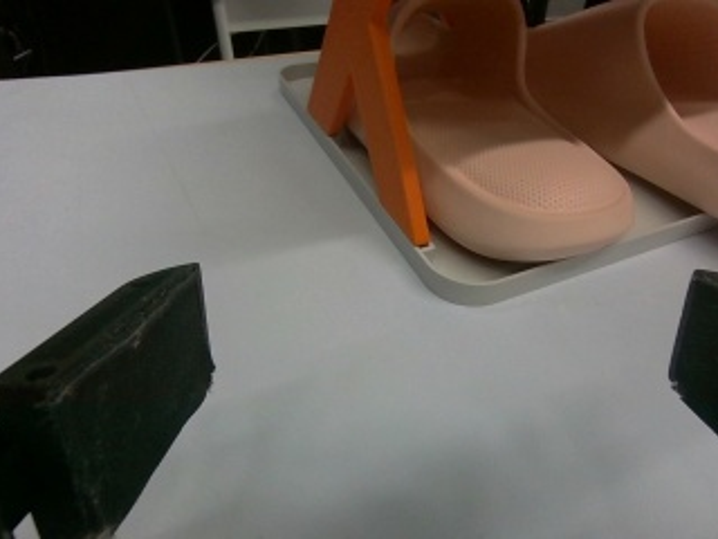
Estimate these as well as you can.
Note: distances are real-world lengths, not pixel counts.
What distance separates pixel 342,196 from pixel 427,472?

0.150 m

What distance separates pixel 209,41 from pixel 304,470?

1.886 m

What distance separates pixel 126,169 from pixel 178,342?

0.219 m

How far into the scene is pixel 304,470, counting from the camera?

0.144 m

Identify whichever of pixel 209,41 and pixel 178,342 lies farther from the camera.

pixel 209,41

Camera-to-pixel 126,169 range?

0.272 m

